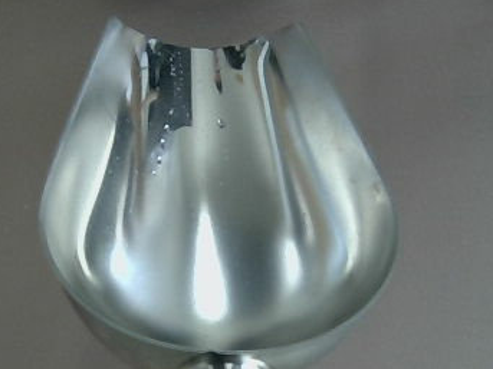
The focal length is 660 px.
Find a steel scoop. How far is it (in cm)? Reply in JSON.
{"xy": [217, 216], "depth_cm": 14.7}
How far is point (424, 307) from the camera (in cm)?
36.8
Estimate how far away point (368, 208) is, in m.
0.151
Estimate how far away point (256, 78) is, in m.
0.167
